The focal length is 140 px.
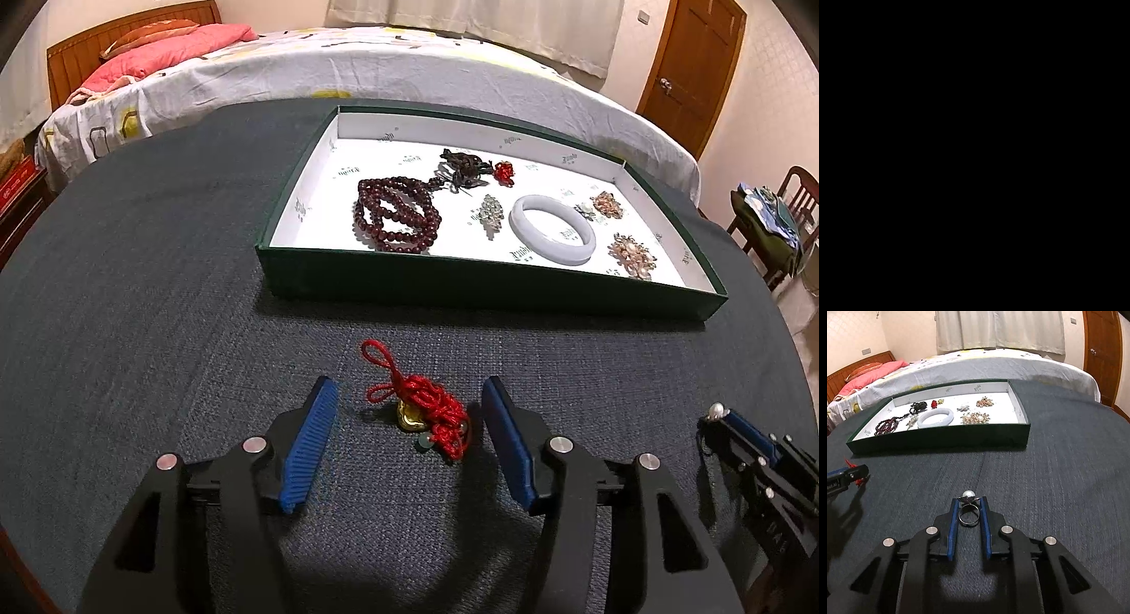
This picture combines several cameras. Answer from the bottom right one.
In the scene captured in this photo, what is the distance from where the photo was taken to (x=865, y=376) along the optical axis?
33.82 inches

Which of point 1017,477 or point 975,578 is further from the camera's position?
point 1017,477

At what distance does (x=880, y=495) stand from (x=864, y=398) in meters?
0.88

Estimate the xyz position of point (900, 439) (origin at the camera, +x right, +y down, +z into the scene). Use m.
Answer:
(-0.112, -0.033, 0.183)

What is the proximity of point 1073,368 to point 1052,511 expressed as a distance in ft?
2.04

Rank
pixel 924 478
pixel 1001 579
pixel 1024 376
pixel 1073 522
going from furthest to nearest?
pixel 1024 376
pixel 924 478
pixel 1073 522
pixel 1001 579

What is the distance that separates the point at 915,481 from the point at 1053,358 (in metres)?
2.13

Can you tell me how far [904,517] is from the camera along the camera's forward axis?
12.6 cm

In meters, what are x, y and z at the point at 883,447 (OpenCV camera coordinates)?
(-0.152, -0.026, 0.195)

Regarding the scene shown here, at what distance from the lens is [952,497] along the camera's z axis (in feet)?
0.46

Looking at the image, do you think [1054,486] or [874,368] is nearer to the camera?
[1054,486]

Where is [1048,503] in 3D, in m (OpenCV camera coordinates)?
(0.069, 0.040, 0.124)

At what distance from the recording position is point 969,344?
1362 millimetres

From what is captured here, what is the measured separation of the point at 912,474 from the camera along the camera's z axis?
16.5cm

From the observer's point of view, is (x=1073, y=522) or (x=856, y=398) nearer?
(x=1073, y=522)

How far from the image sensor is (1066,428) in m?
0.21

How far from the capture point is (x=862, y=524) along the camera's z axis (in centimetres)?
11.7

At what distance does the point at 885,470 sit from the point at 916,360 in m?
2.27

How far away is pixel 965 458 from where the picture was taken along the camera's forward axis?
0.18 m

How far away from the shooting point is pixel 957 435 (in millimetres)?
175

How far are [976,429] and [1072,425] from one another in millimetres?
182

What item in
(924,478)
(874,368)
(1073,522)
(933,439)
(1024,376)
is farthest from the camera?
(874,368)

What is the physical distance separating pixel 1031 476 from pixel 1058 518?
55 millimetres
